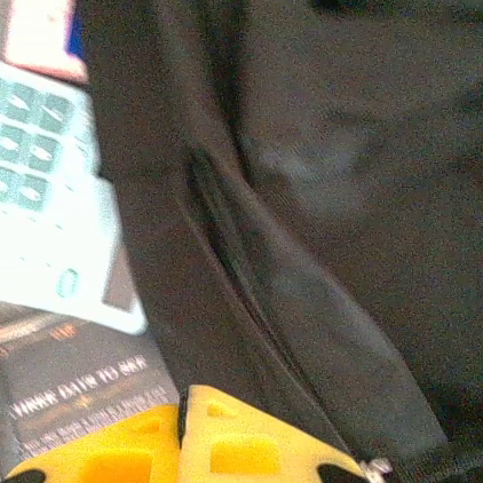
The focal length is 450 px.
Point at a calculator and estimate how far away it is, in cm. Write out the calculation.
Position in the image: (0, 212)
Endpoints: (4, 300), (57, 82)
Apparent size = sqrt((57 - 4)**2 + (300 - 82)**2) = 224 px
Physical size ~ 12.9 cm
Distance from the camera = focal length * physical size / apparent size = 450 * 12.9 / 224 = 25.9 cm
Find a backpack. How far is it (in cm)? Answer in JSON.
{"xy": [396, 290], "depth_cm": 27.4}
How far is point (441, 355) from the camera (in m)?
0.28
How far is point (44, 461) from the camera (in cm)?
6.7
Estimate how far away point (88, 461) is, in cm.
7.1
